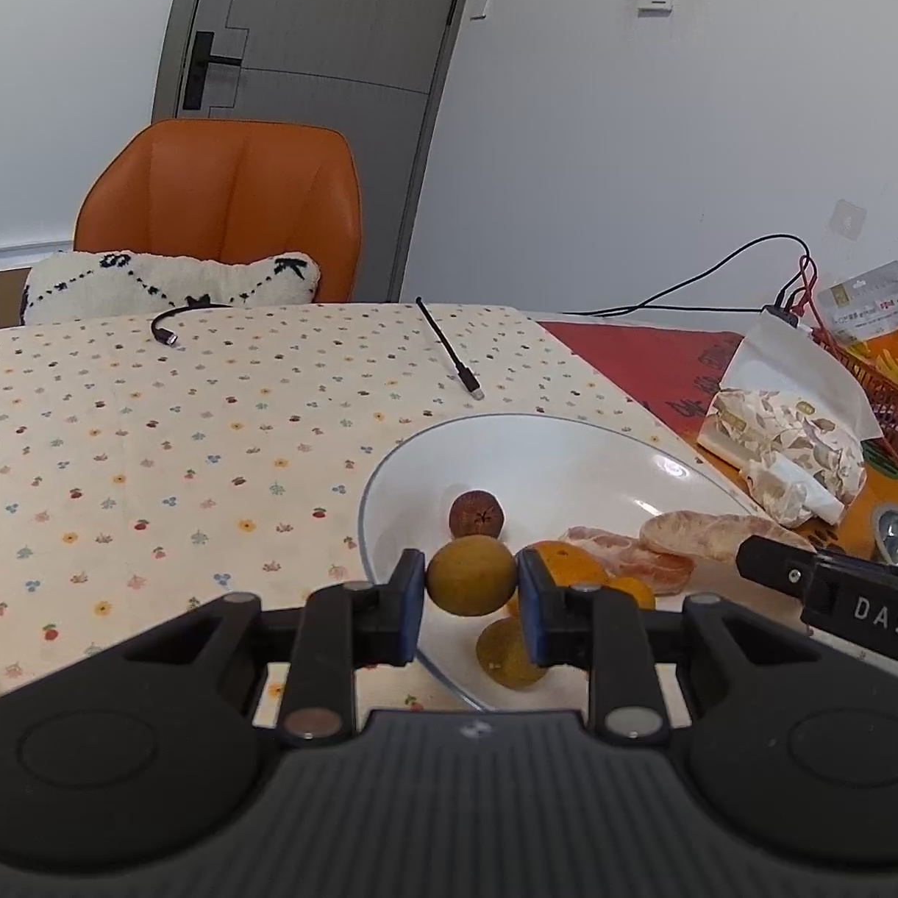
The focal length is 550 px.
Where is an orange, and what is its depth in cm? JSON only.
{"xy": [568, 564], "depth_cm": 20.7}
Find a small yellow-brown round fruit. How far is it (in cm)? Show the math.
Position in the image: (474, 571)
Edges: (471, 535), (471, 615)
Span in the image = 615 - 535 = 80 px
Real span ≈ 2.3 cm
Depth = focal length * real span / span in the image = 550 * 2.3 / 80 = 15.8 cm
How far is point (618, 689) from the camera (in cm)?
6.8
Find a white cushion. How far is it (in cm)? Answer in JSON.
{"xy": [73, 285], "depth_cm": 60.2}
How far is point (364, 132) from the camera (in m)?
1.497
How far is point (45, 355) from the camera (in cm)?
31.4
